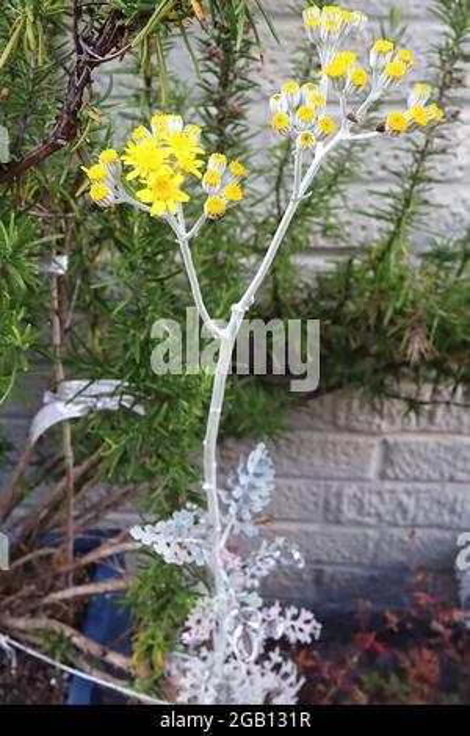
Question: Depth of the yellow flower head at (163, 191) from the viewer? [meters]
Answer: around 0.571 m

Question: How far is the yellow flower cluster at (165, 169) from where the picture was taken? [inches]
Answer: around 22.4 in

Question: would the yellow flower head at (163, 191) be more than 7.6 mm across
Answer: yes

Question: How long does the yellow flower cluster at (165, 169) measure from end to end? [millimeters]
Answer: around 69 mm

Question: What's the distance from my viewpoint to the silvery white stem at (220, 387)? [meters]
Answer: around 0.650 m

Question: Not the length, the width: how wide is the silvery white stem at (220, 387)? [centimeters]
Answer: around 0.5 cm

